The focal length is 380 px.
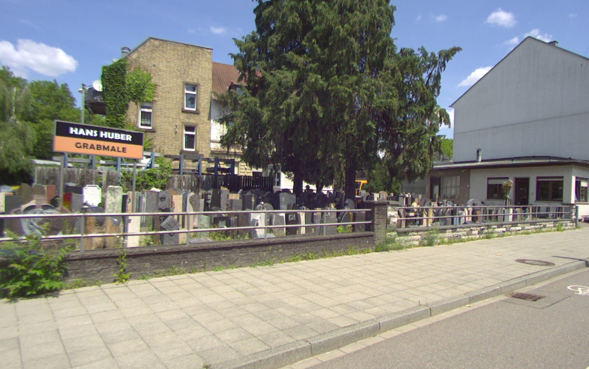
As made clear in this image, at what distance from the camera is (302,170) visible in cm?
1931

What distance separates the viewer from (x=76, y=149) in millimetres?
11862

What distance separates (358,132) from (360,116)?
1.18 m

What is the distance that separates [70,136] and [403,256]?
33.4 feet

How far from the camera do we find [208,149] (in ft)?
101

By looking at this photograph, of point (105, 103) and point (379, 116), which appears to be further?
point (105, 103)

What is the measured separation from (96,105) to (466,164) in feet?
108

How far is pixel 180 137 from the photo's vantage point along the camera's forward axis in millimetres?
29886

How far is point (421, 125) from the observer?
1297 centimetres

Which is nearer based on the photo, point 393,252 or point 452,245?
point 393,252

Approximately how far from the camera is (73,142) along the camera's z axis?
38.8 feet

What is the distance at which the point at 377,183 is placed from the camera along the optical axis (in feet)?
84.5

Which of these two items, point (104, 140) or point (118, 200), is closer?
point (104, 140)

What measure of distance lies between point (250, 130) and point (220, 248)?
443 inches

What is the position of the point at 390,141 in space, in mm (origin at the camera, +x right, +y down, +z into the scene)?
(3808, -1646, 14831)

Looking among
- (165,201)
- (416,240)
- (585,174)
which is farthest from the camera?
(585,174)

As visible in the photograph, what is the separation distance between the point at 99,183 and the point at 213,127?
534 inches

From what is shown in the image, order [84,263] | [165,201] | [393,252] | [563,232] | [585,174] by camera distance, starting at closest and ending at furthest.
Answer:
[84,263], [393,252], [165,201], [563,232], [585,174]

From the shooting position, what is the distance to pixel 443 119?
14.2 m

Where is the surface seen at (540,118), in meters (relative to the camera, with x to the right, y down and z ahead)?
(19.22, -4.99, 28.86)

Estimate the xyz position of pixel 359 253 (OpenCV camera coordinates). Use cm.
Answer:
(144, 147, 833)

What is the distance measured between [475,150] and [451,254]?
2929cm

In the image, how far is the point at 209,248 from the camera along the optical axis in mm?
6268
